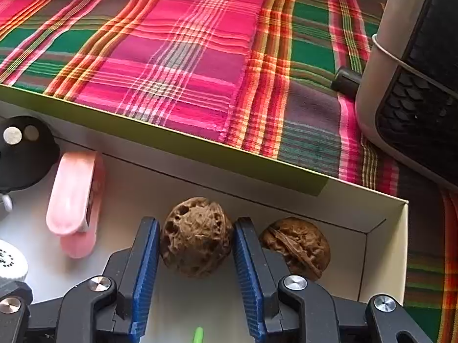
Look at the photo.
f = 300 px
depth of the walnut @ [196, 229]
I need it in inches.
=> The depth is 4.0 in.
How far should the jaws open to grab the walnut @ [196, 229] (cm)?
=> Something like 2.6 cm.
